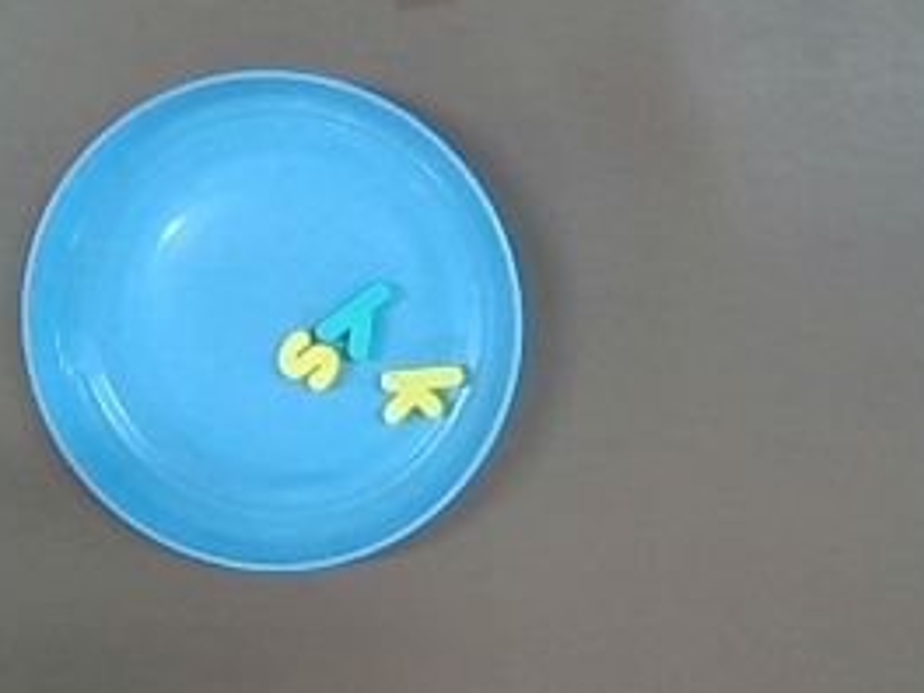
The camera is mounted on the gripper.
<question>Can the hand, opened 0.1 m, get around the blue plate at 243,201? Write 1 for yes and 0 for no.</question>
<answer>0</answer>
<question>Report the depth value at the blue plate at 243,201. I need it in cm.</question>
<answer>roughly 54.4 cm</answer>
